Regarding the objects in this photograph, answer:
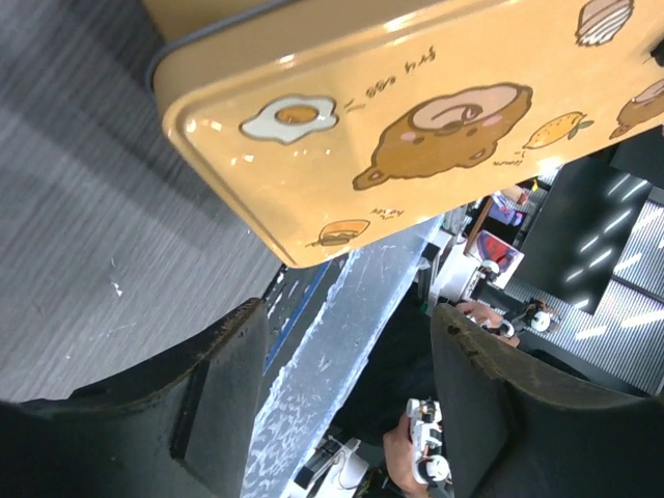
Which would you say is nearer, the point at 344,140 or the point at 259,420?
the point at 344,140

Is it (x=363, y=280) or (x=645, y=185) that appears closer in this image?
(x=363, y=280)

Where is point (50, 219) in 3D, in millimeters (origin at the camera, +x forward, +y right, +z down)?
(119, -73, -8)

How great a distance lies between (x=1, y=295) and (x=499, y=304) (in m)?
1.079

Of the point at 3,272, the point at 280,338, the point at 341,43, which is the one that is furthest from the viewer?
the point at 280,338

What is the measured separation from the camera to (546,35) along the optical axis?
10.8cm

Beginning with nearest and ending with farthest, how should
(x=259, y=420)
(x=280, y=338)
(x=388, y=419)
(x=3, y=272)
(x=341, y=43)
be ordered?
(x=341, y=43), (x=3, y=272), (x=280, y=338), (x=259, y=420), (x=388, y=419)

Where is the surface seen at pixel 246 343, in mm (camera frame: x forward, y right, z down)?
(119, -22, 25)

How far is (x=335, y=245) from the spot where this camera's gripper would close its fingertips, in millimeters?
36

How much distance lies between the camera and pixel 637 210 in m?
3.489

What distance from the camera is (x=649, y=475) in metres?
0.042

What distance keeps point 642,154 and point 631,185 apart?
30.0cm

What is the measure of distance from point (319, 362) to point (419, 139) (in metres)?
0.368

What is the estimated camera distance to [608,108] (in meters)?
0.151

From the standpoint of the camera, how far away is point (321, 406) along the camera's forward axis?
60.7 centimetres

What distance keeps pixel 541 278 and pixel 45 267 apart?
3857 mm

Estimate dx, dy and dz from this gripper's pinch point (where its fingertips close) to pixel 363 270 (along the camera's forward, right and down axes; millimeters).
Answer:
(297, 27, 2)

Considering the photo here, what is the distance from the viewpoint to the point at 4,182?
0.343ft

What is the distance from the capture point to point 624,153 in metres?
3.595

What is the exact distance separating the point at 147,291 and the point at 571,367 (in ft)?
13.191

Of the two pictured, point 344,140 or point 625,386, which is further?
point 625,386

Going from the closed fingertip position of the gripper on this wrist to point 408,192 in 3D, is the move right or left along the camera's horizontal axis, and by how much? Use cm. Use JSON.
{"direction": "right", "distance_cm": 2.2}

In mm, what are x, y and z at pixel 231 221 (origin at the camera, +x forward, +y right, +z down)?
(197, -43, -12)

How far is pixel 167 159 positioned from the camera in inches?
5.73

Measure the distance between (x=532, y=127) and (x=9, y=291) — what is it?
16.0 centimetres

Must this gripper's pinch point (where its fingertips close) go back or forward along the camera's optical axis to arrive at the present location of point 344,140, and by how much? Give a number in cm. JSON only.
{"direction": "back", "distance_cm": 3.0}

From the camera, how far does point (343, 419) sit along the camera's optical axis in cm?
101.9
